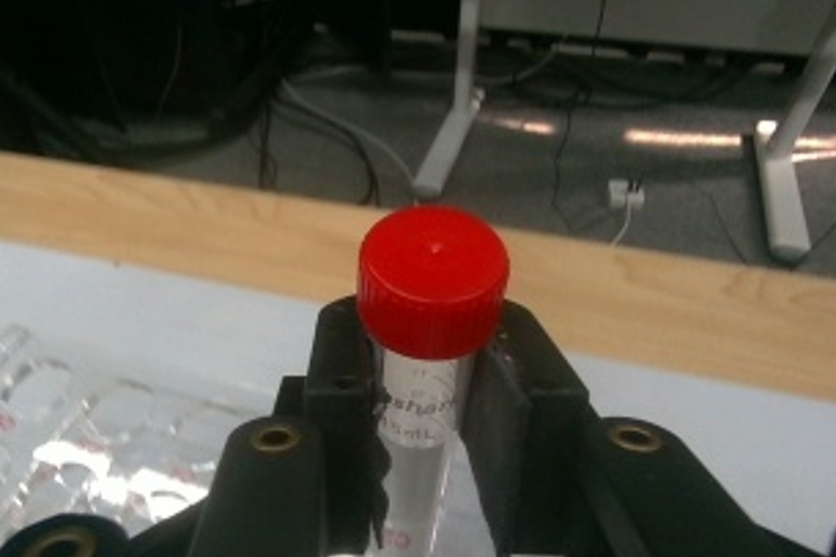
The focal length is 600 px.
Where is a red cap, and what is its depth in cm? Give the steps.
Pixel: (431, 259)
Edge pixels: (433, 207), (433, 358)
Apparent span = 358 − 207 = 151 px
Physical span ≈ 1.9 cm
Depth = focal length × physical span ÷ apparent span = 600 × 1.9 ÷ 151 = 7.5 cm
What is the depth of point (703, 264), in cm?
30.0
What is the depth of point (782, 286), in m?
0.288
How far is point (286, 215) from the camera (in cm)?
34.4
